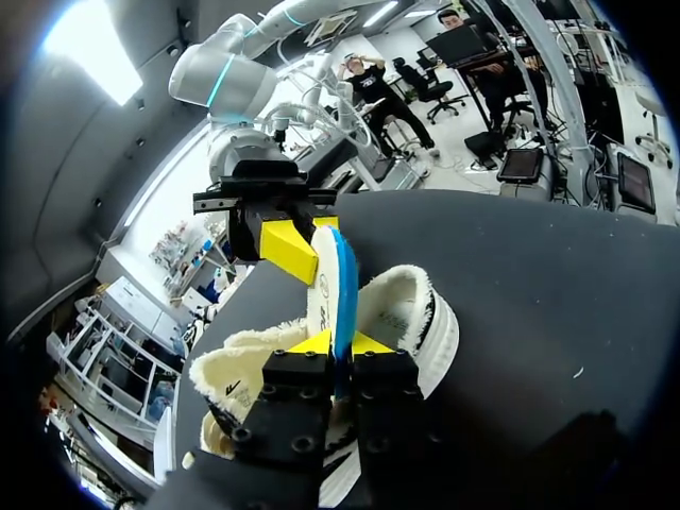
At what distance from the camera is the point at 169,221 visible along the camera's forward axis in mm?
3397

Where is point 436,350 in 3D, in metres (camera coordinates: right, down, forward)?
(0.048, 0.051, 0.100)

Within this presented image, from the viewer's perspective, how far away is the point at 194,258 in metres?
3.721

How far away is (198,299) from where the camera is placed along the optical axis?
3063mm

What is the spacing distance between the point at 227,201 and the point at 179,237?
459.4 cm

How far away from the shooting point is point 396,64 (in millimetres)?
2450

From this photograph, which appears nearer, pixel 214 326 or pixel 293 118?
pixel 214 326

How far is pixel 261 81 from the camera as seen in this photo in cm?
24.0

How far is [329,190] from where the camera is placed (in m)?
0.224

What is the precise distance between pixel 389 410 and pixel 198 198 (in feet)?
0.608

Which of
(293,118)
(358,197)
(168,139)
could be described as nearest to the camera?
(358,197)

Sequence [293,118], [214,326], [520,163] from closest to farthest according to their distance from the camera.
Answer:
[214,326], [520,163], [293,118]

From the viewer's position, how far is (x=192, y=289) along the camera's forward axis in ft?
10.262

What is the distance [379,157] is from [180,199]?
3789mm

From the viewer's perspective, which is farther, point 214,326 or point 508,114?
point 508,114

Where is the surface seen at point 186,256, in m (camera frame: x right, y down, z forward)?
(-3.082, 0.132, 3.677)

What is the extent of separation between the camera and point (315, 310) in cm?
12.4

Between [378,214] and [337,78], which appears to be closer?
[378,214]

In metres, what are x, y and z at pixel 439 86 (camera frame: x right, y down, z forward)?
(1.361, -2.292, 2.312)

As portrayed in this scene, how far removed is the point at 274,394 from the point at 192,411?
445mm

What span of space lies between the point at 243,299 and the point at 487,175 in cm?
166.2

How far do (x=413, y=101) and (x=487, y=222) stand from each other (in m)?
5.082

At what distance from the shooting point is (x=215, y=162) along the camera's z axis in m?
0.225
